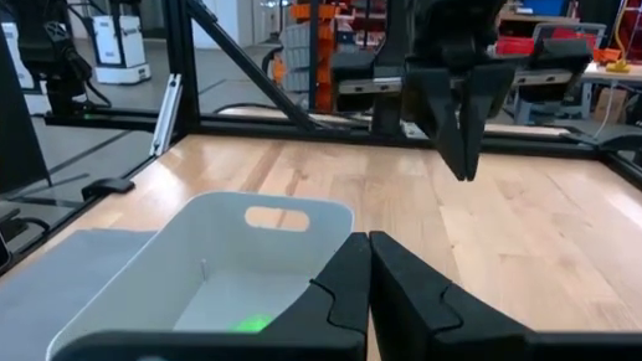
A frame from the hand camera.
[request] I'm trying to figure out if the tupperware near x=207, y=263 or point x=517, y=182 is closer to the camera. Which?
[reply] The tupperware near x=207, y=263.
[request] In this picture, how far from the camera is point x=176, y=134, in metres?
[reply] Around 0.729 m.
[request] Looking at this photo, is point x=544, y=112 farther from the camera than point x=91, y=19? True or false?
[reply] False.
